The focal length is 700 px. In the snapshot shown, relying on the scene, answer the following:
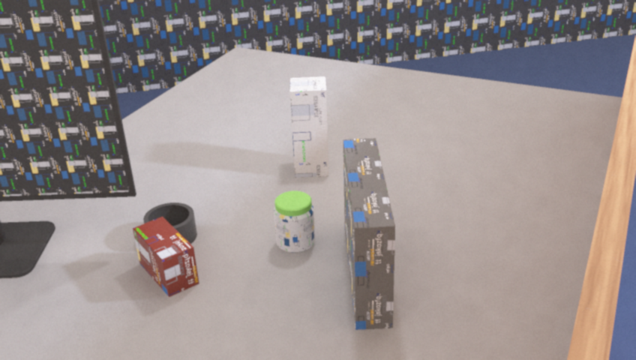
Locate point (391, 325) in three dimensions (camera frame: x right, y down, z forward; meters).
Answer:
(0.113, 0.226, 1.083)

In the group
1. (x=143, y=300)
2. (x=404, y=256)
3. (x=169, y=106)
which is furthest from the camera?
(x=169, y=106)

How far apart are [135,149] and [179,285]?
565 mm

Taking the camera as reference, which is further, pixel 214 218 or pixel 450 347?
pixel 214 218

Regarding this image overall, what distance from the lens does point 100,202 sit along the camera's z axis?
1.438 meters

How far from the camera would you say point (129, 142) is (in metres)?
1.674

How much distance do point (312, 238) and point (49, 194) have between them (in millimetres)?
473

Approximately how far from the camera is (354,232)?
0.996 m

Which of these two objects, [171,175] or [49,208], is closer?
[49,208]

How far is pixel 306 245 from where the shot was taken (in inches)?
49.52

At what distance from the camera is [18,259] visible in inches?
49.67

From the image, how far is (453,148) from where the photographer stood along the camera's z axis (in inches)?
62.48

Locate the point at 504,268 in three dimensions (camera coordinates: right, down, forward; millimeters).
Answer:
(322, 152, 1206)

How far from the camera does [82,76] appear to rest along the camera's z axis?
3.688 feet

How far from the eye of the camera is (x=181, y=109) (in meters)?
1.829

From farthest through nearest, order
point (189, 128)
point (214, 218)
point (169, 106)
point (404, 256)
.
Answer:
1. point (169, 106)
2. point (189, 128)
3. point (214, 218)
4. point (404, 256)

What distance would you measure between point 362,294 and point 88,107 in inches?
21.39

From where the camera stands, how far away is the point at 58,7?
1.067 metres

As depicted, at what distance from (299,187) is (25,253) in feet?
1.784

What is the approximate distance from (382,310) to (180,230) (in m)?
0.418

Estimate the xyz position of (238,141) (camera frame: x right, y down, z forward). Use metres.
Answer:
(-0.188, -0.092, 1.657)

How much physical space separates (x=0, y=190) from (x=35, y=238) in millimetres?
130

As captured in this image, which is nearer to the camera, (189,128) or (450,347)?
(450,347)
